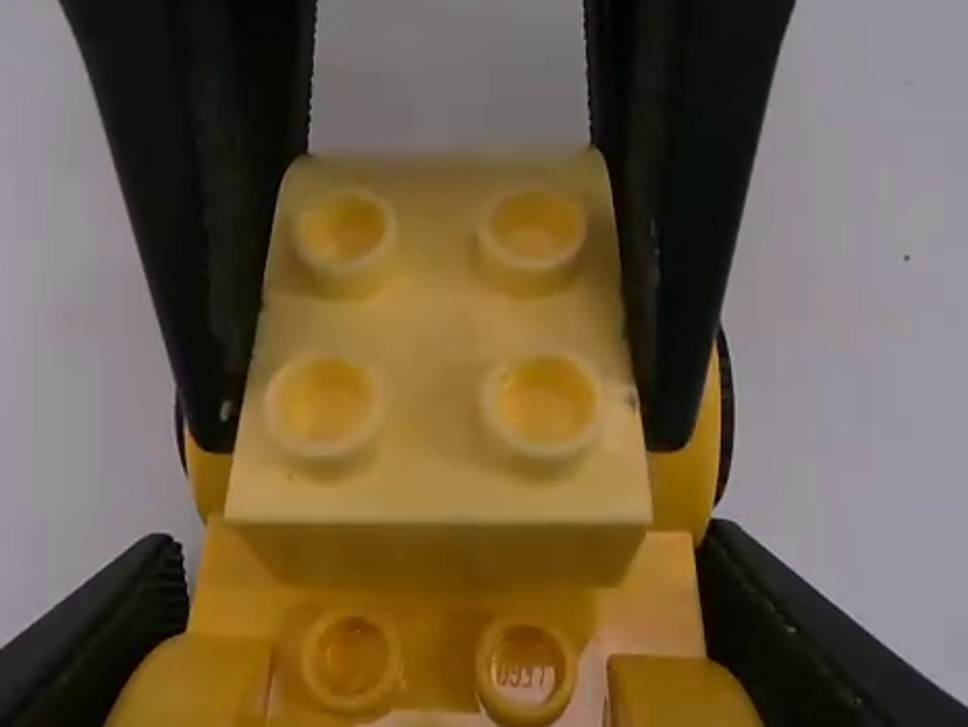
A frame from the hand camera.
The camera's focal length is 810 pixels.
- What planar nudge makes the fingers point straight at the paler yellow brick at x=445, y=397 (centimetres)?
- 0.1 cm right / 3.2 cm up
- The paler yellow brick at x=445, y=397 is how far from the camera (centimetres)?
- 7.2 cm
